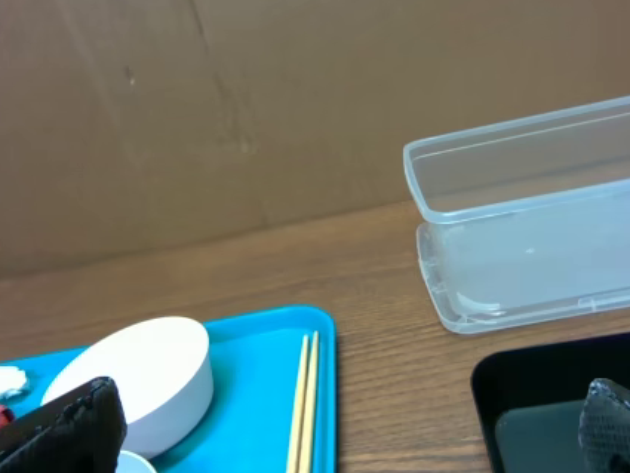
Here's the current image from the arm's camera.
Q: What's the z-distance of the spot at column 593, row 469 from the camera (millimeters)? No need to be exact.
A: 88 mm.
Q: What's the z-distance of the spot at column 537, row 412 from the camera (millimeters)? No need to be exact.
A: 291 mm.
Q: What's the z-distance of the spot at column 439, row 292 from the camera (millimeters)? No need to be exact.
A: 426 mm.
Q: What's the z-distance of the spot at column 163, row 325 from the camera (millimeters)? No need to be exact.
A: 403 mm.
